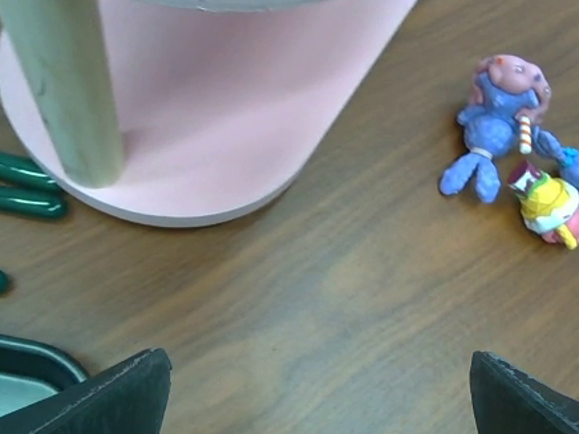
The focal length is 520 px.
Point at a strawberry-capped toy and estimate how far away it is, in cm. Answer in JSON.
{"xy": [555, 211], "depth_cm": 34.3}
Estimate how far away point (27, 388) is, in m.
0.252
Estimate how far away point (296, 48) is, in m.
0.324
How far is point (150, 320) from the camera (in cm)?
28.0
